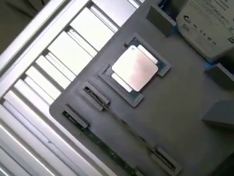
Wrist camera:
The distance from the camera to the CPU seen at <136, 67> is 0.291 metres.
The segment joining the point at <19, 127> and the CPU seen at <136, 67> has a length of 0.158 metres.
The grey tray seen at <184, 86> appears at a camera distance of 0.304 metres.
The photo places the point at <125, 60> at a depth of 0.291 metres.
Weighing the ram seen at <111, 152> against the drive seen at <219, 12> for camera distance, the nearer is the drive.
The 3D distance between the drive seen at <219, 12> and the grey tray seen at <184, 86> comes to 0.104 metres.
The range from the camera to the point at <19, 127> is 0.302 metres.
